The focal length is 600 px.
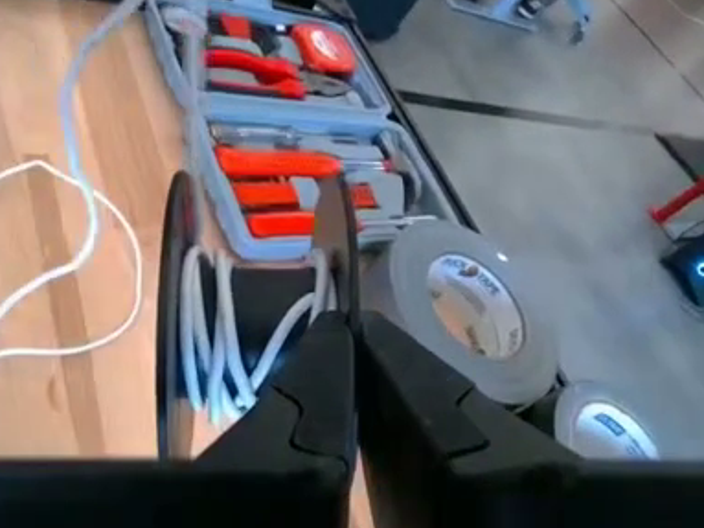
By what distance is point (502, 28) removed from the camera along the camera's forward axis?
3351 mm

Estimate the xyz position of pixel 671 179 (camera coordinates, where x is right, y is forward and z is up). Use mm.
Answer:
(1684, 3254, 453)

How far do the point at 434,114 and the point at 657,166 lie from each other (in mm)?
1558

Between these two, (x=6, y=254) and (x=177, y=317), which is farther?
(x=6, y=254)

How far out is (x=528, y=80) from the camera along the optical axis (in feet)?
10.120

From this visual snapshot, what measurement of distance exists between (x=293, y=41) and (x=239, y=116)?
0.145m

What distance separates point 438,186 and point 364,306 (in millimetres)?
153

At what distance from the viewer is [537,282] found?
6.750 feet

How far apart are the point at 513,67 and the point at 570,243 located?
122.7 cm

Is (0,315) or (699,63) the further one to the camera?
(699,63)

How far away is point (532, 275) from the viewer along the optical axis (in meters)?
2.066

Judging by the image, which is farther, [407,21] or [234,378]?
[407,21]

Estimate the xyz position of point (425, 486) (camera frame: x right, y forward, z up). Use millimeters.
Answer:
(8, 65, -24)

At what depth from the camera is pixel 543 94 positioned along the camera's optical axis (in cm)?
306.6

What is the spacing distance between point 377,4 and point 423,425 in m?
2.450

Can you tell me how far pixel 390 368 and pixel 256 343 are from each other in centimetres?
4.8

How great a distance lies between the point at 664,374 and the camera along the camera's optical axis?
2135 mm

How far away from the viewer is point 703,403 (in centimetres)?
215.9

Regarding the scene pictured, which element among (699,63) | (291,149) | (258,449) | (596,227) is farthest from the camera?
(699,63)

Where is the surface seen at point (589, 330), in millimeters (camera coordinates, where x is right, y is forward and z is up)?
(784, 2052, -218)

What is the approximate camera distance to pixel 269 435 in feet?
0.201

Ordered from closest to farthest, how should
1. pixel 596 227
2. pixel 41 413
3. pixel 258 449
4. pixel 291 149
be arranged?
pixel 258 449, pixel 41 413, pixel 291 149, pixel 596 227

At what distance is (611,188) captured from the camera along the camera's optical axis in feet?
9.247
